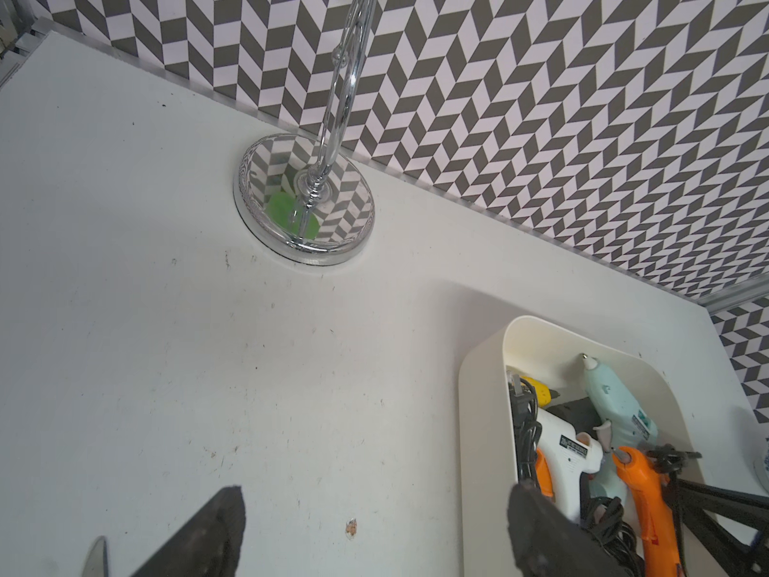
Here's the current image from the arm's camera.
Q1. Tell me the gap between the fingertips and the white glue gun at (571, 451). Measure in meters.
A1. 0.294 meters

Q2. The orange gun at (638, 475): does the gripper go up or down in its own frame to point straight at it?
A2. down

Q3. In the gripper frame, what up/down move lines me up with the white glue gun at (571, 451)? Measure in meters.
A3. down by 0.160 meters

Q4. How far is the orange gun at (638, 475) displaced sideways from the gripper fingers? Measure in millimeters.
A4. right by 262 millimeters

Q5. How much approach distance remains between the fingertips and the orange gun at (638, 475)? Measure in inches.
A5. 5.2 inches

